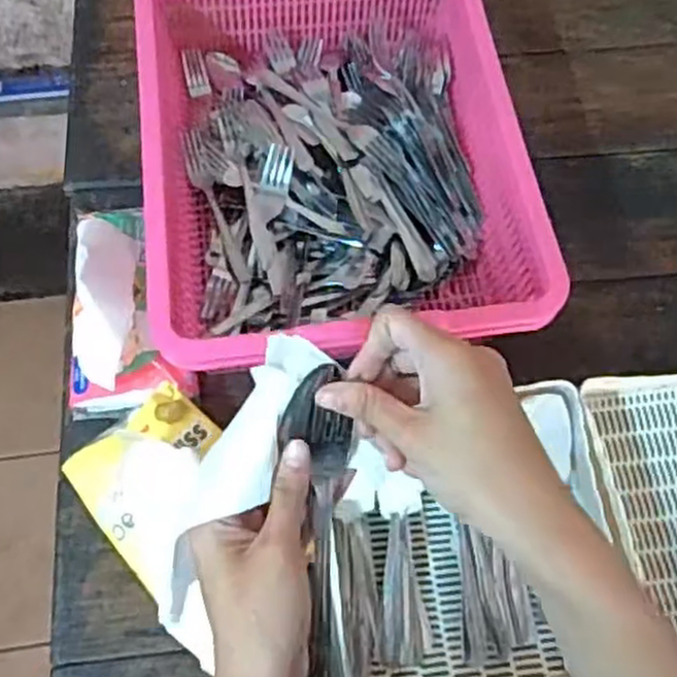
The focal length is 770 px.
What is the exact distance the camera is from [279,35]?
0.725 m

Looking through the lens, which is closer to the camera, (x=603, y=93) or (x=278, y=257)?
(x=278, y=257)

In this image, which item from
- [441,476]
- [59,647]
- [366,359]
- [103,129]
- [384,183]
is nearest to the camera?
[441,476]

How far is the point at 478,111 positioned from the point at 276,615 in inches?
18.90

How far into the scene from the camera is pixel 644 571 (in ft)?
2.083

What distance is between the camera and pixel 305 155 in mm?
678

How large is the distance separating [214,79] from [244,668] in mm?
562

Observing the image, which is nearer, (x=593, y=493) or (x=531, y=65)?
(x=593, y=493)

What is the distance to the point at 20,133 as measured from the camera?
1.396m

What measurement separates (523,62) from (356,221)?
0.304 meters

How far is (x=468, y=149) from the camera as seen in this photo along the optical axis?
0.688 metres

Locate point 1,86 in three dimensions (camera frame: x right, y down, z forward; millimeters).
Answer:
(-623, -467, 1373)

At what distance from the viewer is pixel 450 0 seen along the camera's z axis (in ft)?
2.319

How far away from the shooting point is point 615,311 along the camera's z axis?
0.708 m

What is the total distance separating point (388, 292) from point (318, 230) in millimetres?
82

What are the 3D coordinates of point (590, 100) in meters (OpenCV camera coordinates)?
(0.261, -0.246, 0.786)

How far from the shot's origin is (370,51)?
0.727 meters

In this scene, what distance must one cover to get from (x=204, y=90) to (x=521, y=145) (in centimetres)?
31.6

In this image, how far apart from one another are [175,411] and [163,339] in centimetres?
7.6

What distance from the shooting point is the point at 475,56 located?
66.5 centimetres

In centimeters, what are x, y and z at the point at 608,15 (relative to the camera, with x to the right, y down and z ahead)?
(29.0, -34.7, 81.0)

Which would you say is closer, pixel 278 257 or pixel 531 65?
pixel 278 257

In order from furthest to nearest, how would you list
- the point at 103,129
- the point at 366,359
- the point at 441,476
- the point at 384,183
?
1. the point at 103,129
2. the point at 384,183
3. the point at 366,359
4. the point at 441,476
